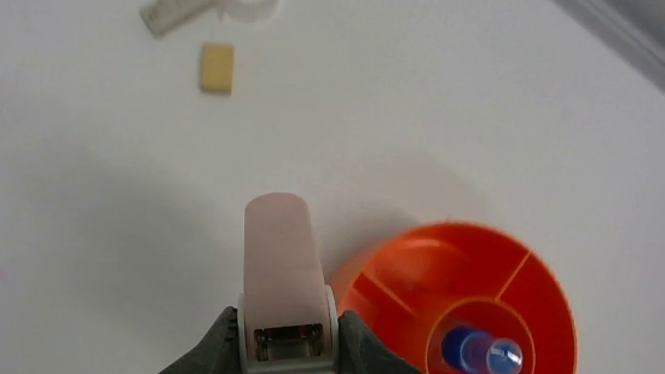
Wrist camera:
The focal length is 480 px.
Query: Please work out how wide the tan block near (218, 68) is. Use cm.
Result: Roughly 2.3 cm.
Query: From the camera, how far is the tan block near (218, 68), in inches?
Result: Roughly 13.4 in.
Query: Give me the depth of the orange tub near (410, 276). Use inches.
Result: Roughly 13.2 in.
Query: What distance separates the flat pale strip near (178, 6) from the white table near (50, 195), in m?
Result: Roughly 0.162 m.
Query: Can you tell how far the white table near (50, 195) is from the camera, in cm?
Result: Roughly 32.9 cm.
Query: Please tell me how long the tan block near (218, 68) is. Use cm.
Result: Roughly 3.6 cm.
